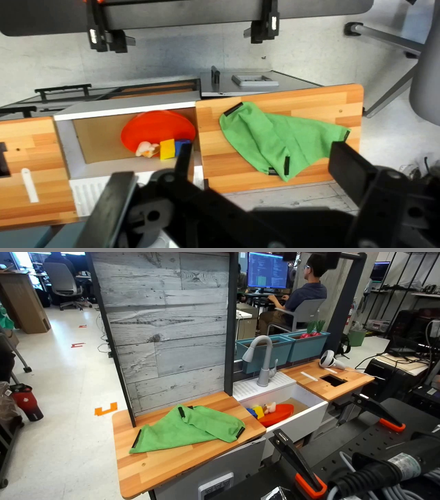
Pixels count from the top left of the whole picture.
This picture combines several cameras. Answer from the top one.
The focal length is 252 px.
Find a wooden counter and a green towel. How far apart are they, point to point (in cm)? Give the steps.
Wooden counter: pixel (220, 171), depth: about 63.0 cm
Green towel: pixel (285, 134), depth: about 60.3 cm
Difference across the image: about 18.2 cm
Depth difference = 63.0 - 60.3 = 2.7 cm
Straight-line distance = sqrt(difference across the image^2 + depth difference^2) = sqrt(18.2^2 + 2.7^2) = 18.4 cm
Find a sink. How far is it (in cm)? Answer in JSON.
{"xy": [100, 169], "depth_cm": 66.3}
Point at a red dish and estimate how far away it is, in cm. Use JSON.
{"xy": [157, 127], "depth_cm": 65.2}
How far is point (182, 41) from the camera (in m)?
1.138
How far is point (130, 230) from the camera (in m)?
0.089
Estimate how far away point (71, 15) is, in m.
0.428
